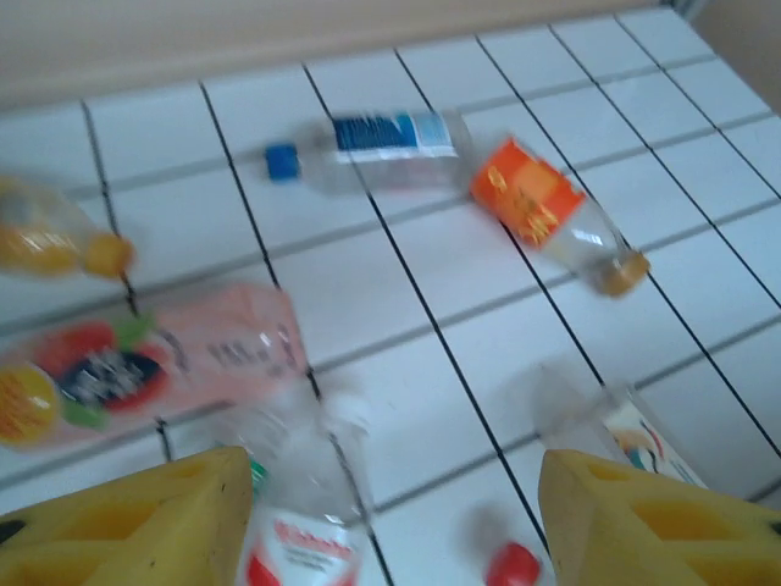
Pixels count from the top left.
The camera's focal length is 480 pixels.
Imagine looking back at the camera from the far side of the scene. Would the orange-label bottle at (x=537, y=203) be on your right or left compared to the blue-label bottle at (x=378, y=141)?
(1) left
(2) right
(1)
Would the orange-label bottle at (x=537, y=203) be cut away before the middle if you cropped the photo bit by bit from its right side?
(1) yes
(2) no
(1)
